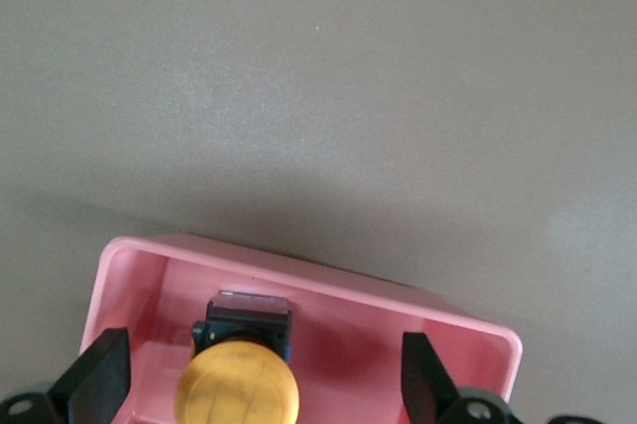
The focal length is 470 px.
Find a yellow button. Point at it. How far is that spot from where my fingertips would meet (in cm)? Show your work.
Where the fingertips would meet: at (270, 343), depth ~ 16.4 cm
Yellow button: at (238, 400), depth ~ 14.0 cm
Forward = object depth - fingertip depth = 14.0 - 16.4 = -2.4 cm
Right of the fingertips ~ -0.8 cm
Down from the fingertips ~ 0.9 cm
Straight-line distance = sqrt(forward**2 + right**2 + down**2) = sqrt((-2.4)**2 + (-0.8)**2 + 0.9**2) = 2.7 cm
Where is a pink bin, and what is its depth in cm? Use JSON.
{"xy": [155, 285], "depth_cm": 20.9}
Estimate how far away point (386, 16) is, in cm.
22.3
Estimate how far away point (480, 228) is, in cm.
22.7
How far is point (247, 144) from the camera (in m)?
0.220
